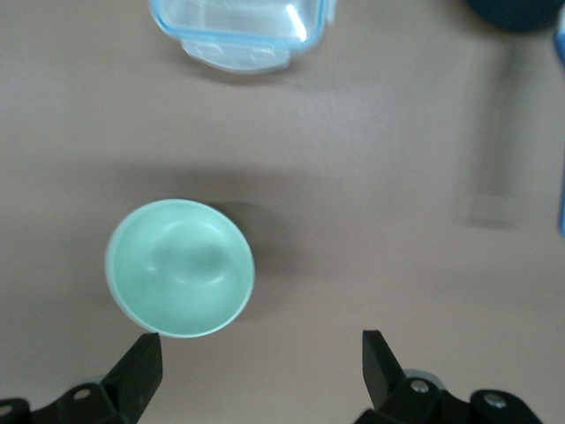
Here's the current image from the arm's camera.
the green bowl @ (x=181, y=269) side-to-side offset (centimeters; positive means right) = -10
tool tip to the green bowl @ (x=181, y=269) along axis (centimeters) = 20
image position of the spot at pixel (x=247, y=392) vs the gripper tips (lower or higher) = lower
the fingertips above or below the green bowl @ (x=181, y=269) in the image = below
